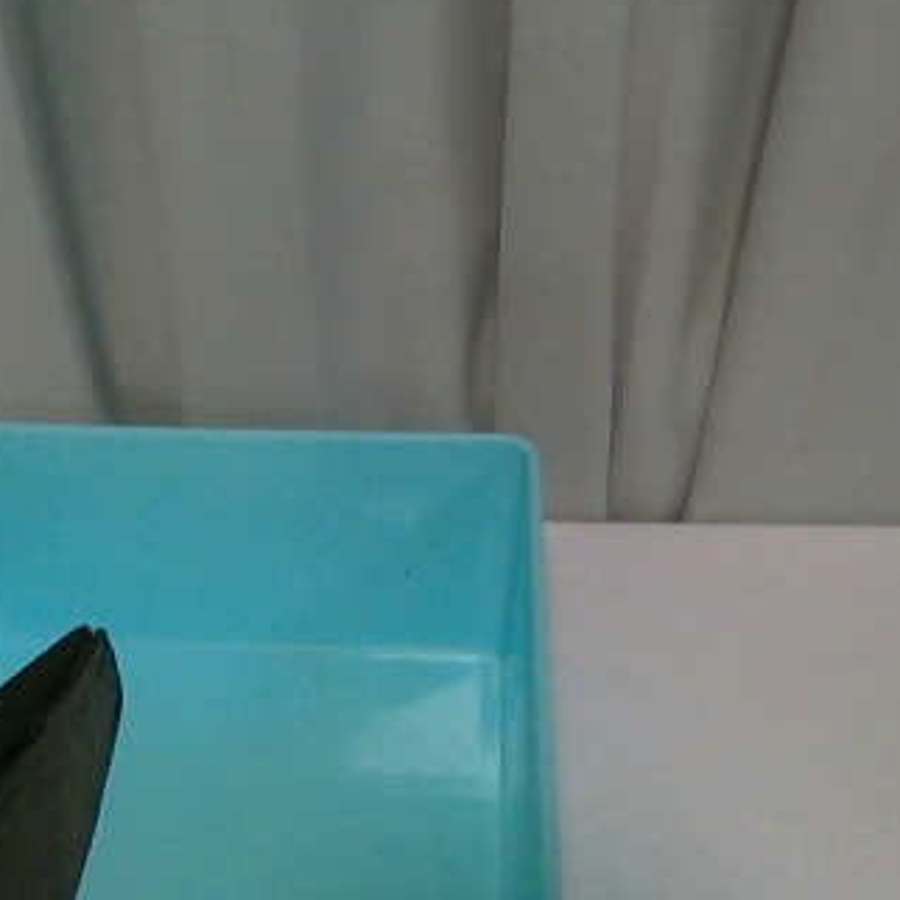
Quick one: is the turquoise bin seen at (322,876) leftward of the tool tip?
Yes
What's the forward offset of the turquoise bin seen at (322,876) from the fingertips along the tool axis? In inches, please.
6.5 inches along the approach axis.
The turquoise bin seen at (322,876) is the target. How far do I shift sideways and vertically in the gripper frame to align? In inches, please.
Move 2.0 inches left and 9.9 inches down.
